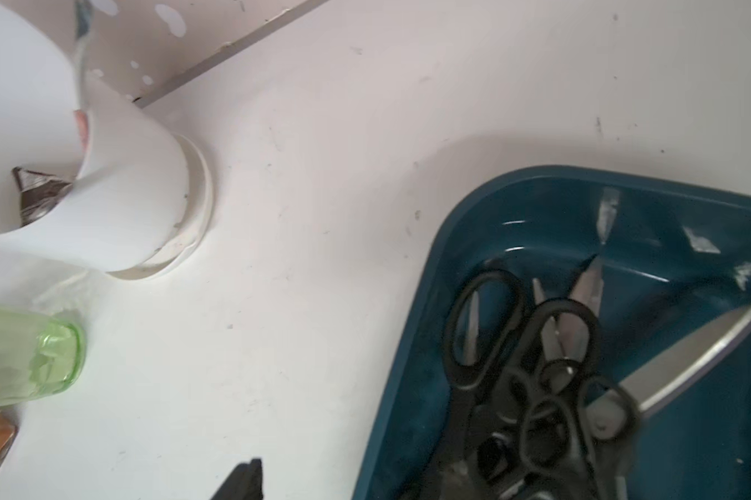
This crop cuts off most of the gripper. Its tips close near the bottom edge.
Input: How far laterally do the gripper fingers have to travel to be aligned with the black-handled scissors seen at <540, 401> (mm)? Answer in a sentence.
Output: Laterally, the black-handled scissors seen at <540, 401> lie away from the gripper tips by 89 mm to the right.
Input: fingers -> the storage box seen at <535, 193>: lateral, vertical, depth (mm)? Answer in a sentence.
Output: In gripper coordinates, the offset from the fingertips to the storage box seen at <535, 193> is 89 mm to the right, 39 mm up and 112 mm forward.
Input: What's the range from the camera to the black-handled scissors seen at <540, 401> (mm)? Answer in a sentence.
Output: From the look of it, the black-handled scissors seen at <540, 401> are 172 mm from the camera.
